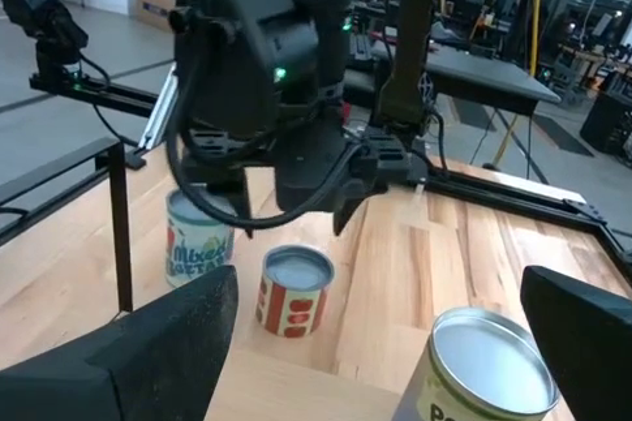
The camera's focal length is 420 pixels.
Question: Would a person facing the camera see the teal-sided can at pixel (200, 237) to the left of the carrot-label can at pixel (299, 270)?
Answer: no

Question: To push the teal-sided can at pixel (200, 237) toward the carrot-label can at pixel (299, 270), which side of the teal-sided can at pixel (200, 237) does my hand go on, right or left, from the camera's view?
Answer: left

